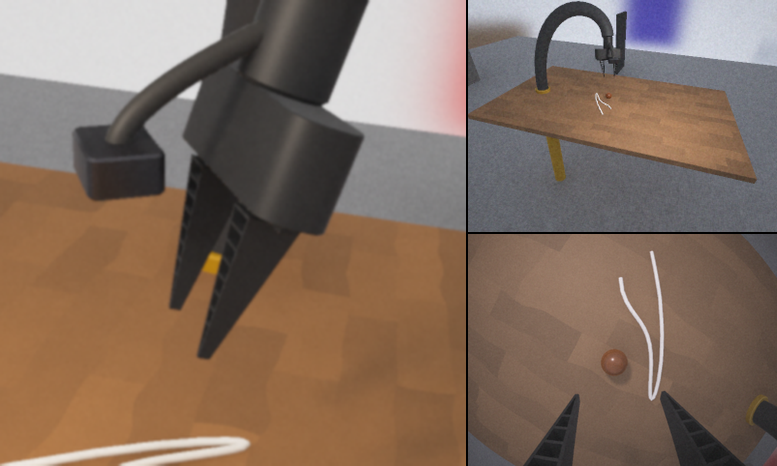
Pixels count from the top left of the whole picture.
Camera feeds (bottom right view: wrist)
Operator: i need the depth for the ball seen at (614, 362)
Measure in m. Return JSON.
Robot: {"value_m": 0.214}
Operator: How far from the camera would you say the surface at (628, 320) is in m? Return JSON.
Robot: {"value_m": 0.247}
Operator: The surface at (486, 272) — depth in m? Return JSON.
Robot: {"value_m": 0.199}
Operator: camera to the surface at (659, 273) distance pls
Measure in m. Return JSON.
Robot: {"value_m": 0.240}
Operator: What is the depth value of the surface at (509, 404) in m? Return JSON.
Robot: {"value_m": 0.246}
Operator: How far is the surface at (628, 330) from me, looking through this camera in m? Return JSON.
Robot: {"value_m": 0.249}
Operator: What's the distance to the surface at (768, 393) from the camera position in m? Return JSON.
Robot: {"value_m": 0.326}
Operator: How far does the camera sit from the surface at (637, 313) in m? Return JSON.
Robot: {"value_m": 0.246}
